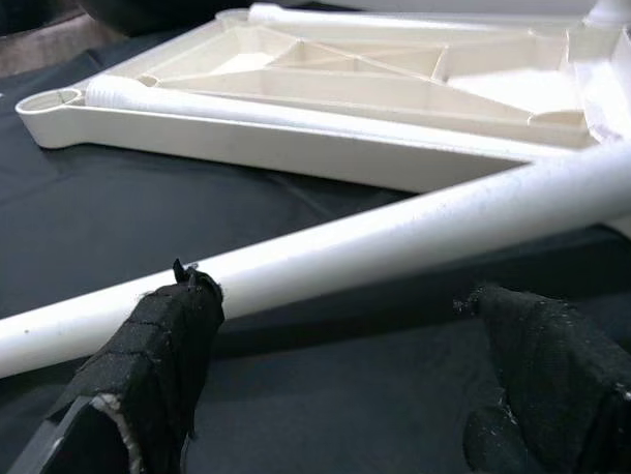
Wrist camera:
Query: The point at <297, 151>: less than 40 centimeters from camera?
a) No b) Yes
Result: b)
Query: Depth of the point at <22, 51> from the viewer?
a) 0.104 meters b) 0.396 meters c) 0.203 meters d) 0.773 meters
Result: d)
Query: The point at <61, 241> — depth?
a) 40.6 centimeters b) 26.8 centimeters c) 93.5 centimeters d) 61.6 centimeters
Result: b)
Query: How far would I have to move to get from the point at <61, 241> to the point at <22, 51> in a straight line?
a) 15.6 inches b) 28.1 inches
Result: b)
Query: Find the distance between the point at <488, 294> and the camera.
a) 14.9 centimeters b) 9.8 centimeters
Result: b)
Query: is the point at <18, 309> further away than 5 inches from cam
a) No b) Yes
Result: b)
